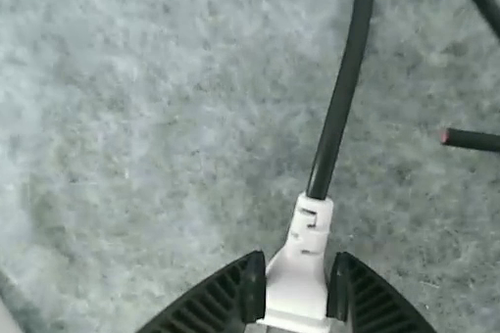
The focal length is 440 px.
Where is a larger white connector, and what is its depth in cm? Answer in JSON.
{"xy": [295, 272], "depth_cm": 11.8}
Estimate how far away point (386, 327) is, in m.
0.097
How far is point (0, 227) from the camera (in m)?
0.134
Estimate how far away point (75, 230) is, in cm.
13.3
